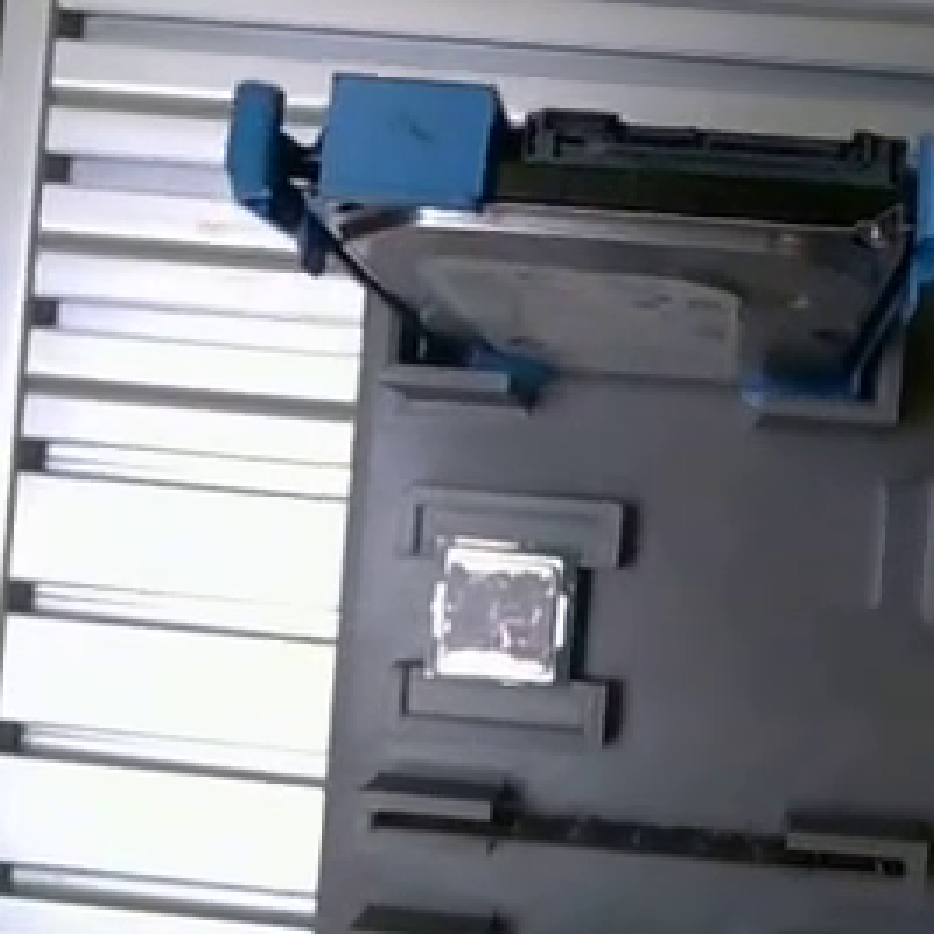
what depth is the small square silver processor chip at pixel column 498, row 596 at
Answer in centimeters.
It's about 35.7 cm away.
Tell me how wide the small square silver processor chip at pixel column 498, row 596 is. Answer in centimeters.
Approximately 3.5 cm.
